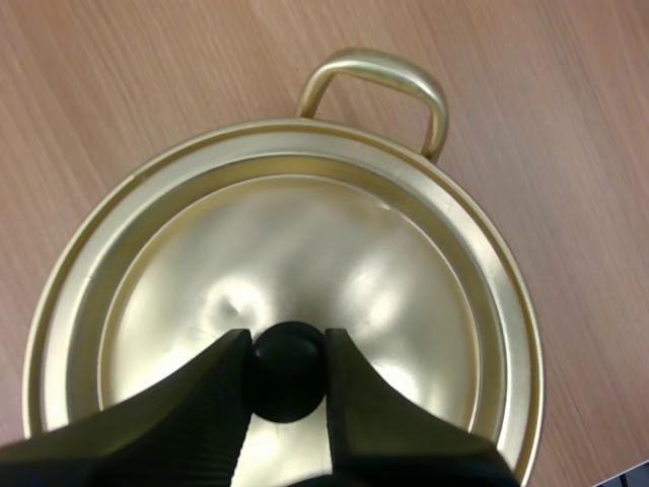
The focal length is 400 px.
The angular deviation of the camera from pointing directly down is 1 deg.
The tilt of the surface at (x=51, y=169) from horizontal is 0 deg.
